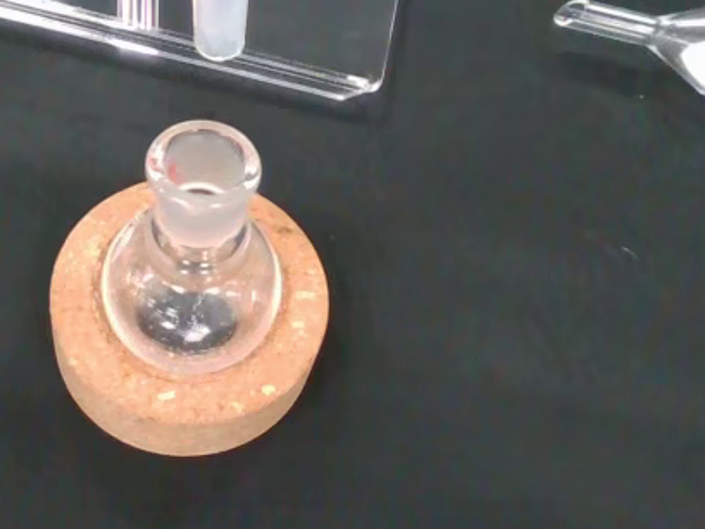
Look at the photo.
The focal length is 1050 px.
### how far is pixel <16, 402> from the round-bottom flask at <192, 264> in real life
76 millimetres

### how far is pixel <619, 90> from pixel <68, 362> in real life
234 millimetres

### how far is pixel <467, 88> from pixel <595, 16> in real life
60 millimetres

### how far is pixel <402, 433> from pixel <335, 95> in real life
127 millimetres

### The round-bottom flask at <192, 264> or pixel <335, 95>, farther from camera?
Pixel <335, 95>

### Camera-to-pixel <619, 90> range?
404 millimetres

